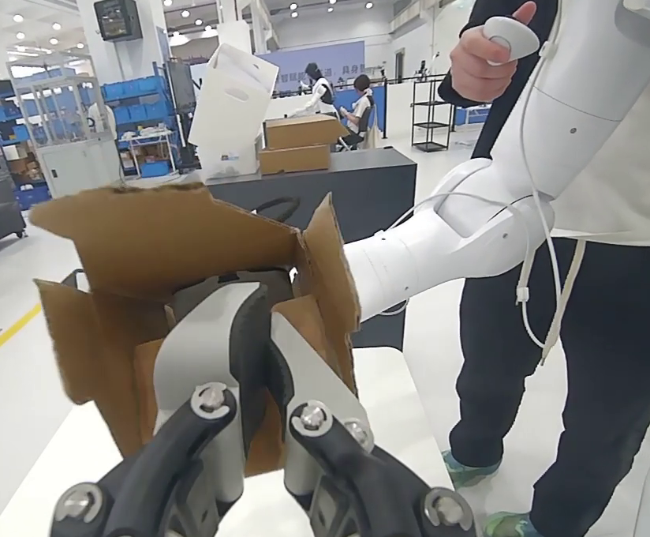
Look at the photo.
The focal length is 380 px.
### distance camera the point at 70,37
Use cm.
Depth: 626.2 cm.

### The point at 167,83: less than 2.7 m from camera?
No.

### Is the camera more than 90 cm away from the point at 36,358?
Yes.

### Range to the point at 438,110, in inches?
Estimated at 262.0 in.

